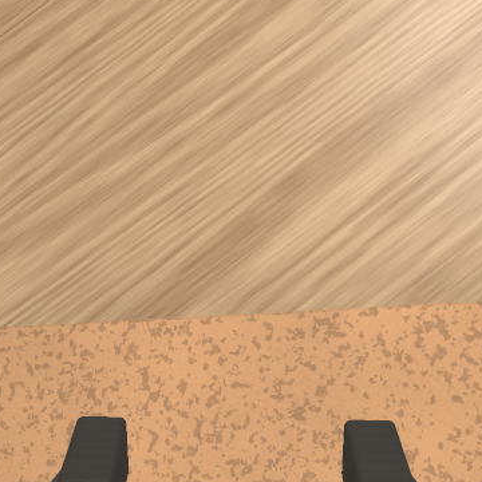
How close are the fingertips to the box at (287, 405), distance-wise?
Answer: ~5.7 cm.
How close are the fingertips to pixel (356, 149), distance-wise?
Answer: ~15.4 cm.
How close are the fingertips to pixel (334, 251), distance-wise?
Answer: ~12.9 cm.
